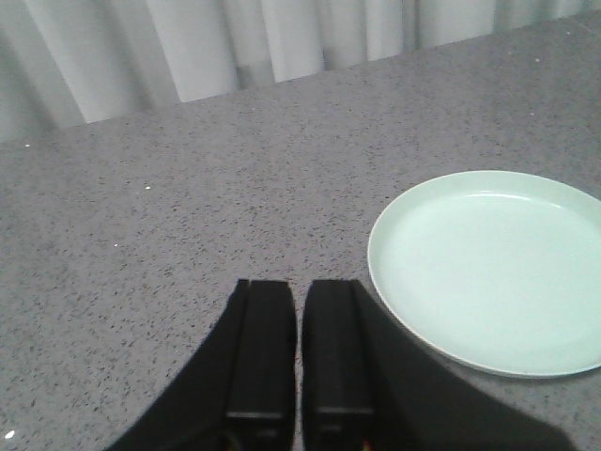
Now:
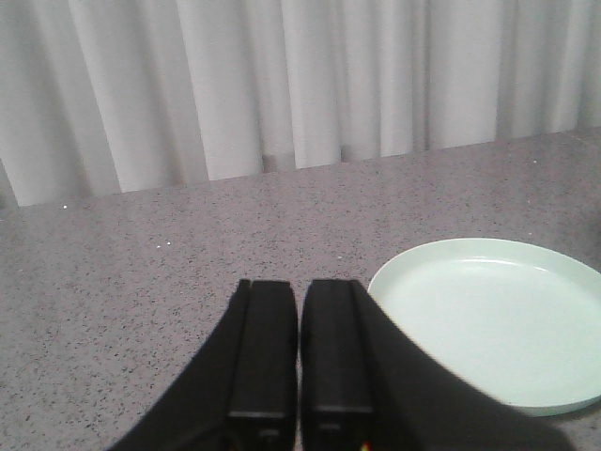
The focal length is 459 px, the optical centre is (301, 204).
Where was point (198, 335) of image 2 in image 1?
[195, 299]
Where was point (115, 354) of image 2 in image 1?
[112, 326]
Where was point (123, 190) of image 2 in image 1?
[87, 120]
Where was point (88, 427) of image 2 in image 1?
[96, 410]
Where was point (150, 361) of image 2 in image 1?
[149, 332]
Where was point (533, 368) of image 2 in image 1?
[542, 320]
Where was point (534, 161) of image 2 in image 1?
[537, 59]
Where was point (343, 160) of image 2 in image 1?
[326, 67]
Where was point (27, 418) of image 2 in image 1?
[32, 404]
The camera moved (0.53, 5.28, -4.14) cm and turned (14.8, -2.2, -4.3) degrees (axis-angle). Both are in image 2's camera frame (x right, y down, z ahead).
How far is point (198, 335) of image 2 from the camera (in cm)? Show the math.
Same point in image 1: (195, 299)
Lens distortion: small
With the camera's turn undone = (195, 299) rotated by (-14.8, 2.2, 4.3) degrees = (193, 422)
Parallax in y = 422 − 335 = 87 px
Pixels from centre = 422 − 204 = 218 px
Depth = (focal length × move down − pixels from centre × move ahead) ÷ parallax = (459 × 5.28 − 218 × (-4.14)) ÷ 87 = (2423.52 − (-902.52)) ÷ 87 = 3326.04 ÷ 87 = 38.2 cm
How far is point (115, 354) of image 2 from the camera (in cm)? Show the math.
Same point in image 1: (112, 326)
Lens distortion: small
With the camera's turn undone = (112, 326) rotated by (-14.8, 2.2, 4.3) degrees = (100, 446)
Parallax in y = 446 − 354 = 92 px
Pixels from centre = 446 − 204 = 242 px
Depth = (focal length × move down − pixels from centre × move ahead) ÷ parallax = (459 × 5.28 − 242 × (-4.14)) ÷ 92 = (2423.52 − (-1001.88)) ÷ 92 = 3425.4 ÷ 92 = 37.2 cm
